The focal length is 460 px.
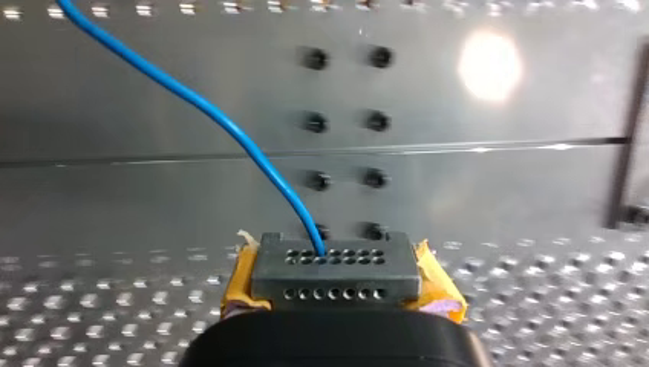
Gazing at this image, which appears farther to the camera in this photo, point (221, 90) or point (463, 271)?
point (463, 271)

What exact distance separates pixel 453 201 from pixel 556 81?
0.249 feet

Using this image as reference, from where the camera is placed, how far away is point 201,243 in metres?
0.248

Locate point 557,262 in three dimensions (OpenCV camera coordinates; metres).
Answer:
(0.129, 0.037, 0.258)

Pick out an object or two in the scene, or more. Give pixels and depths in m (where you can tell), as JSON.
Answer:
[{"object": "blue cable", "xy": [230, 127]}, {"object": "perforated table", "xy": [115, 321], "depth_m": 0.261}]

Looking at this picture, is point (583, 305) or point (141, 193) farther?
point (583, 305)

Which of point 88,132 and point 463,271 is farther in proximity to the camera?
point 463,271

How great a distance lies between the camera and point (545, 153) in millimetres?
237

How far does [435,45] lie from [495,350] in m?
0.180

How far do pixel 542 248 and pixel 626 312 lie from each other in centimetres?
7.0

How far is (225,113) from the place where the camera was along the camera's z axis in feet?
0.744

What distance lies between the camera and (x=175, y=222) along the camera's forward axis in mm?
244

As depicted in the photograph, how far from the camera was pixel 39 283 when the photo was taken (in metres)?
0.253

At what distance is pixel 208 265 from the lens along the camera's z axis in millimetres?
252

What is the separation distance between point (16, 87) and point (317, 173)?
0.492ft

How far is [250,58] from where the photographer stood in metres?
0.219

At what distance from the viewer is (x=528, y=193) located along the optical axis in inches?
9.61

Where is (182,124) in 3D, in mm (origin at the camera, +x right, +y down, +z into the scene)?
(-71, -36, 228)
